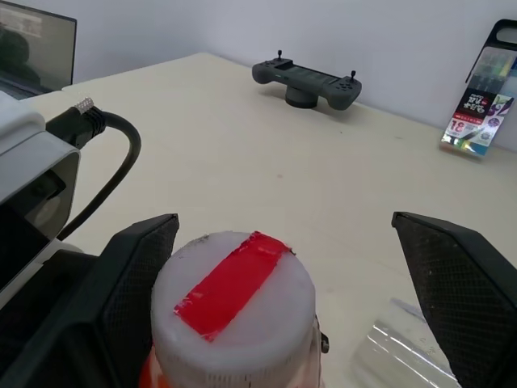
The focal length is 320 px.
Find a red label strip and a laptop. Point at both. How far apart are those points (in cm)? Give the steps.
Red label strip: at (212, 303), depth ~ 6.7 cm
Laptop: at (36, 38), depth ~ 85.0 cm
Offset across the image ~ 72.9 cm
Depth offset = 85.0 - 6.7 = 78.3 cm
Distance = sqrt(offset across the image**2 + depth offset**2) = sqrt(72.9**2 + 78.3**2) = 107.0 cm
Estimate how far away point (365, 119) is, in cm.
59.1
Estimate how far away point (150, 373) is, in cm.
6.9
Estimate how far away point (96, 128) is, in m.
0.12
